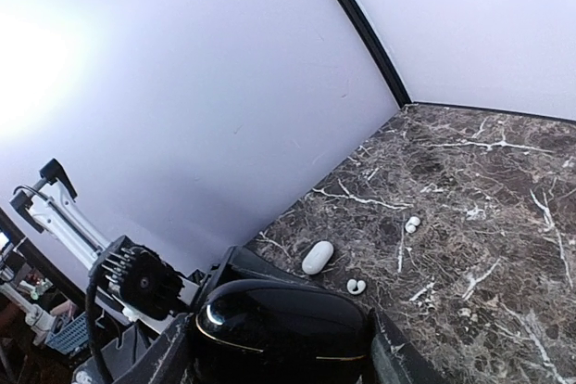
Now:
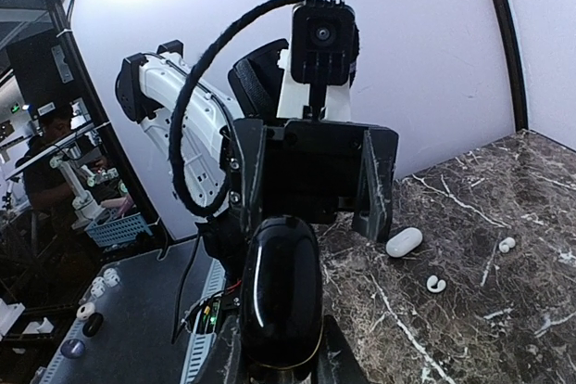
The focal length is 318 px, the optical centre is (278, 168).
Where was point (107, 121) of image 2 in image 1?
[24, 237]
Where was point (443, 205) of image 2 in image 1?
[345, 208]
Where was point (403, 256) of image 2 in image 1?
[321, 271]
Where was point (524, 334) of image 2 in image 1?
[453, 301]
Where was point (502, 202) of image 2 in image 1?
[399, 184]
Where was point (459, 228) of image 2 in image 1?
[365, 225]
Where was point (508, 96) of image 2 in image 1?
[382, 80]
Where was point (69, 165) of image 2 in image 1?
[10, 285]
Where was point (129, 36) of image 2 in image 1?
[15, 152]
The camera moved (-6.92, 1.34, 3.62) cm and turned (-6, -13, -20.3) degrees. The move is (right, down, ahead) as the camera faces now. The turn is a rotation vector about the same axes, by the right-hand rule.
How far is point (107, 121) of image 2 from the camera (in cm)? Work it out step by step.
In image 1: (24, 237)
Lens distortion: too large to triangulate
Depth ≈ 68.2 cm
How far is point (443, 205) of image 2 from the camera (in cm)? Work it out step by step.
In image 1: (345, 208)
Lens distortion: too large to triangulate
Depth ≈ 54.3 cm
